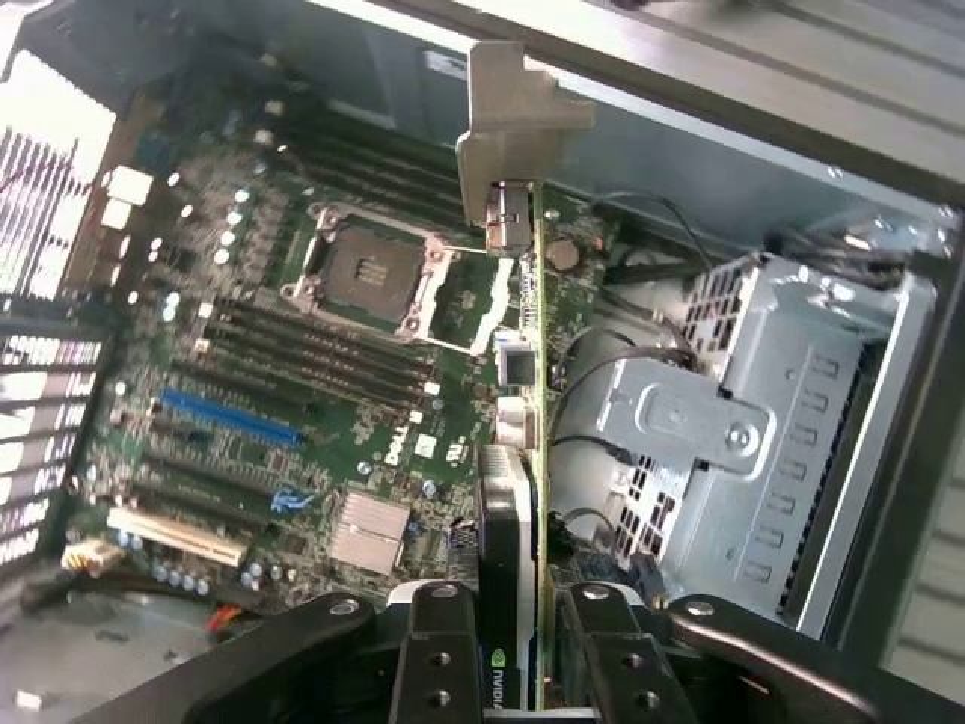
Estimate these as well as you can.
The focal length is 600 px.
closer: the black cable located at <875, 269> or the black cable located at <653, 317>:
the black cable located at <875, 269>
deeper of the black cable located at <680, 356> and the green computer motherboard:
the green computer motherboard
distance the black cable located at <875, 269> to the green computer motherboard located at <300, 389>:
32.7 centimetres
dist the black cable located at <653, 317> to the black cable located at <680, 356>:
8.1 centimetres
